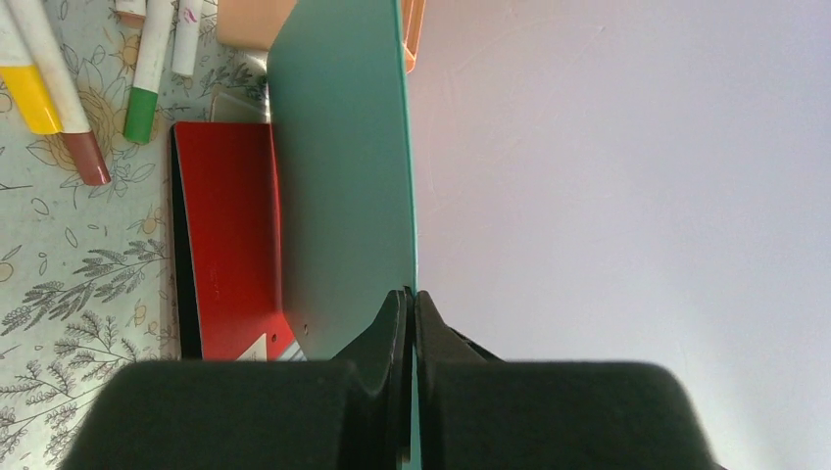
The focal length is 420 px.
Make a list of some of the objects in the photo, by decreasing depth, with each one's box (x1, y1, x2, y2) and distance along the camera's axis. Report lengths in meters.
- red book: [171, 122, 294, 360], 0.324 m
- white marker: [172, 0, 204, 76], 0.266 m
- white marker: [123, 0, 174, 144], 0.240 m

